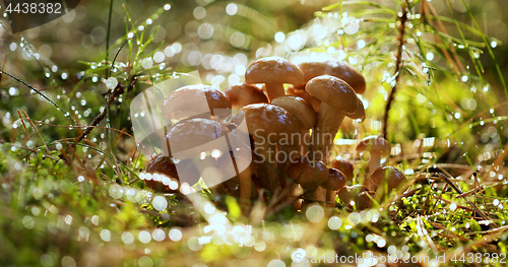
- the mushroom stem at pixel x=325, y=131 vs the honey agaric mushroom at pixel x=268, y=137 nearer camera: the honey agaric mushroom
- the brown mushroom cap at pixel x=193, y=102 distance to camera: 0.264 metres
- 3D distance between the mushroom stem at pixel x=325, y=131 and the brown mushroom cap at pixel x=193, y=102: 0.105 metres
